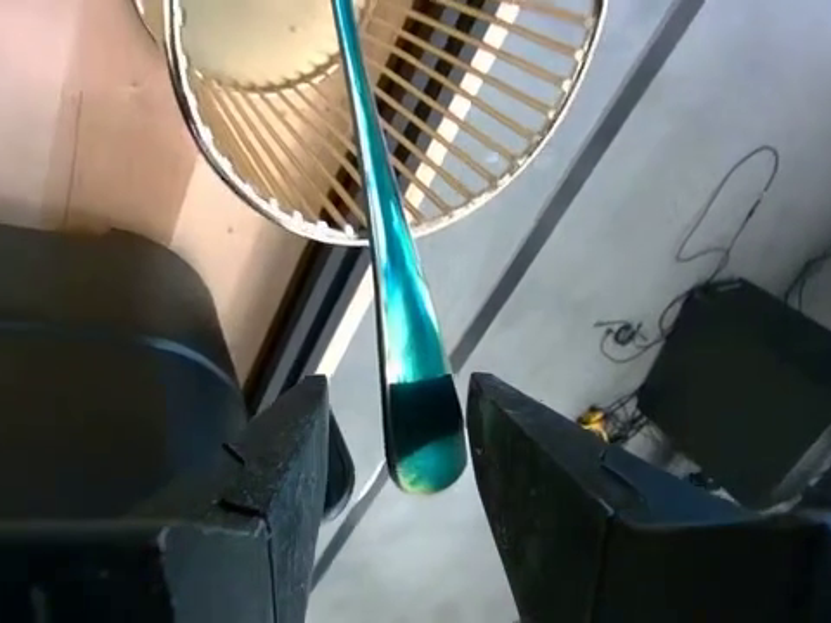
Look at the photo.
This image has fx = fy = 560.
Q1. depth of the teal spoon near (x=402, y=374)
A) 3 cm B) 10 cm C) 6 cm D) 2 cm
A1. B

